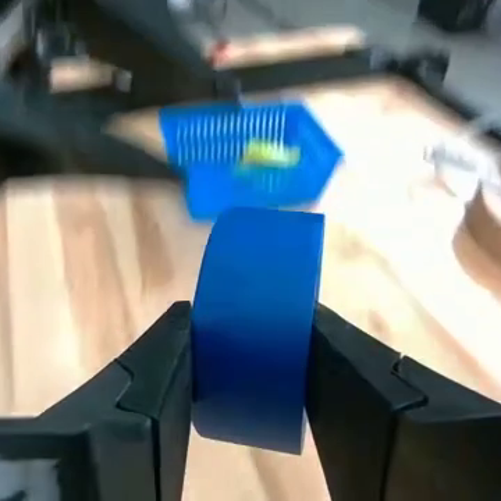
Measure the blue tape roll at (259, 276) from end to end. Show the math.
Actual size ≈ 5.4 cm
Endpoints: (240, 443), (264, 211)
Apparent size = √((264 − 240)² + (443 − 211)²) = 233 px
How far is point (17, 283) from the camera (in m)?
0.364
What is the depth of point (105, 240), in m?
0.399
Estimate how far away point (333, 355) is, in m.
0.082
